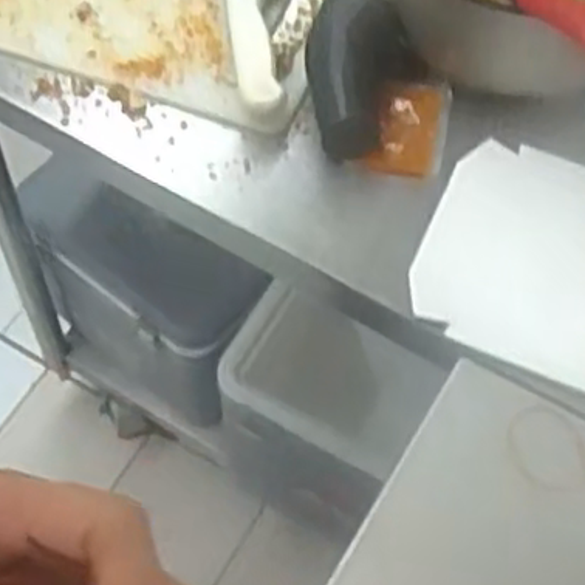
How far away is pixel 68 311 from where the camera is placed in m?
1.390

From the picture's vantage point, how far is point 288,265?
76.2 centimetres

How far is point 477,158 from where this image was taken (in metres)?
0.779

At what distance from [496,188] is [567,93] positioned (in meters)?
0.102

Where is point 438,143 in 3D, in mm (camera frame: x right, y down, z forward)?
(112, -115, 790)

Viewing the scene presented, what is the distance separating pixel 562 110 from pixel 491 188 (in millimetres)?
90

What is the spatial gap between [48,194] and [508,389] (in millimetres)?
712

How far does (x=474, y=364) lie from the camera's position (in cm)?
70.2

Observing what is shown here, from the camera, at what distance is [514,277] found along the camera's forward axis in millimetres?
725

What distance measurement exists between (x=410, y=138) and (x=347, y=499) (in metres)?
0.522

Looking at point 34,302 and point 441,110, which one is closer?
point 441,110

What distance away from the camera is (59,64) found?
2.725 feet

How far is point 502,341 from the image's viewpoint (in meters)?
0.703

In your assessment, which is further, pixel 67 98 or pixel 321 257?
pixel 67 98

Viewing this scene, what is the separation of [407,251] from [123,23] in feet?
1.057

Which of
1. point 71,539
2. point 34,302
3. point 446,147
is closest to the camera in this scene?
point 71,539

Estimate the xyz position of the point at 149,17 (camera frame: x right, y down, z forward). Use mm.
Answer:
(-121, -233, 857)

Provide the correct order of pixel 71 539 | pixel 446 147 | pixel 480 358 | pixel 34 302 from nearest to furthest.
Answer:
pixel 71 539, pixel 480 358, pixel 446 147, pixel 34 302

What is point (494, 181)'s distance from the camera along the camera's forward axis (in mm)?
771

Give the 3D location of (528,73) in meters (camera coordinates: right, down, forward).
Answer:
(0.182, -0.169, 0.800)

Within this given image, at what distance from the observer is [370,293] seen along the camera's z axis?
0.728 metres

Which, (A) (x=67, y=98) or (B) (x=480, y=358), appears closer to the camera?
(B) (x=480, y=358)

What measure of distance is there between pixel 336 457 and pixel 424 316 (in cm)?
43.3
